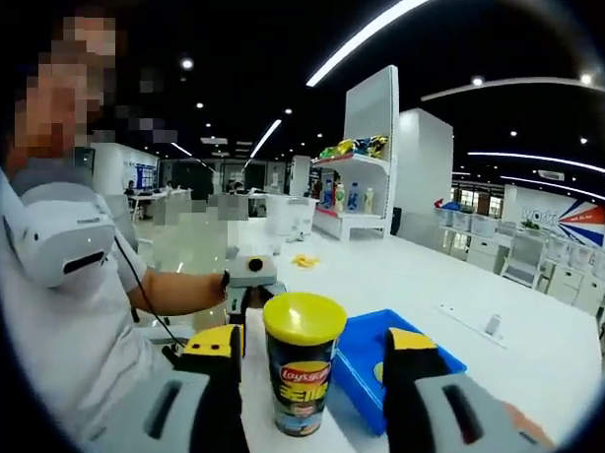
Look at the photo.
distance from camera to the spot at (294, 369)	13.8 cm
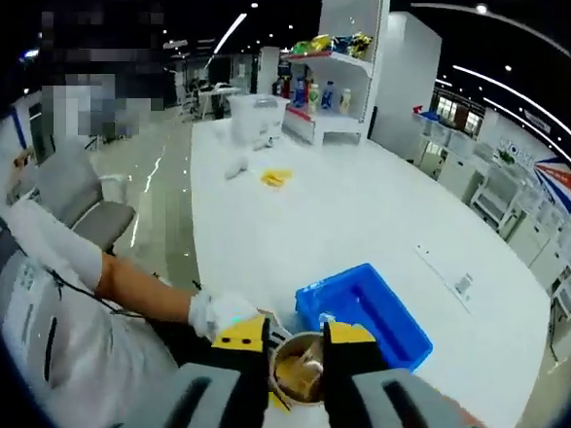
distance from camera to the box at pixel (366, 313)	36.1 cm
